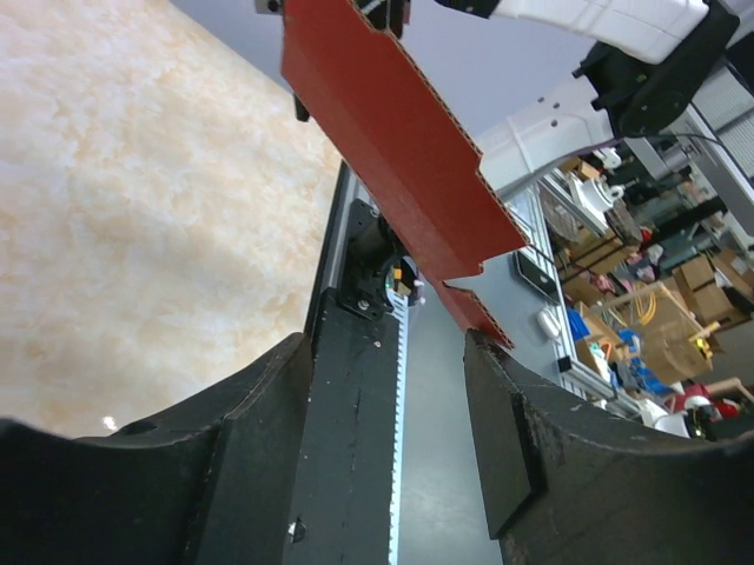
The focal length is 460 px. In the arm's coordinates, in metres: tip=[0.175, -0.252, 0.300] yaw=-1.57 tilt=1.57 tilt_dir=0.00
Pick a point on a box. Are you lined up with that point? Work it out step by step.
Box: at (388, 130)
Going straight down, the gripper lands at: (385, 342)
Error right in the picture ≈ -0.036 m
Error up in the picture ≈ 0.030 m
Picture right, in the arm's axes = (cos(yaw), sin(yaw)) = (cos(-1.57), sin(-1.57)) = (0.001, -1.000)
Picture up, in the arm's axes = (-sin(yaw), cos(yaw)) = (1.000, 0.001)
Move = error right * picture right + error up * picture up = -0.036 * (0.001, -1.000) + 0.030 * (1.000, 0.001) = (0.030, 0.036) m
New position = tip + move = (0.175, -0.252) + (0.030, 0.036) = (0.205, -0.216) m
Length of the move = sqrt(0.030^2 + 0.036^2) = 0.047 m
Lined up (within 0.02 m)? 0.047 >= 0.02, so no
